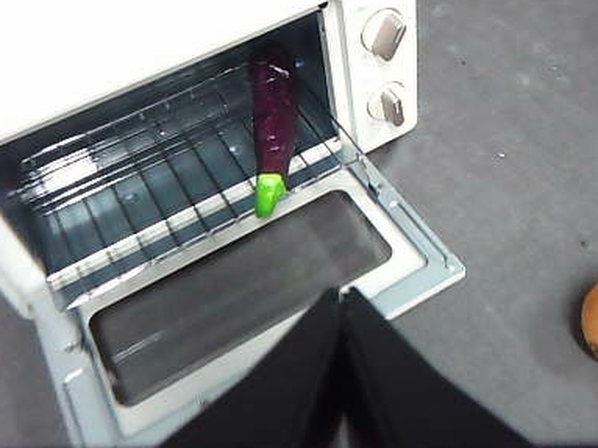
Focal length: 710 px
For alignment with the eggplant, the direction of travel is left.
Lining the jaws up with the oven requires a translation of 138 mm to the left and 1 mm up.
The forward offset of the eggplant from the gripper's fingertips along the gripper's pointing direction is 402 mm.
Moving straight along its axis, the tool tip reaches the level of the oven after 386 mm.
